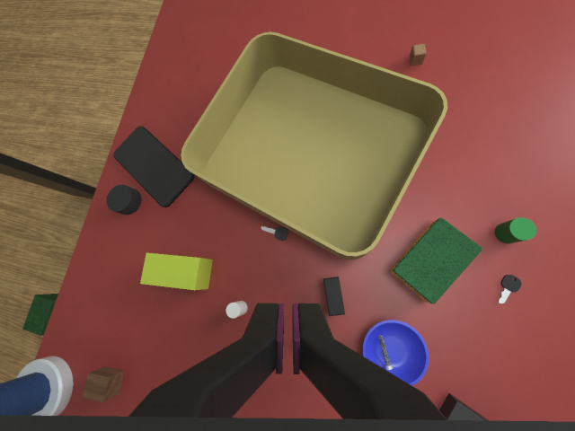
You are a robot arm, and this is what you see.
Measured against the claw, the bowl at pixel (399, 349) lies right.
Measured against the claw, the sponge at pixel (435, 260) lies right.
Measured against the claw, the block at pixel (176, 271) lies left.
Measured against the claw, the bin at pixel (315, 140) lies right.
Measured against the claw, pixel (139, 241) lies left.
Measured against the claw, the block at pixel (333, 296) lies right.
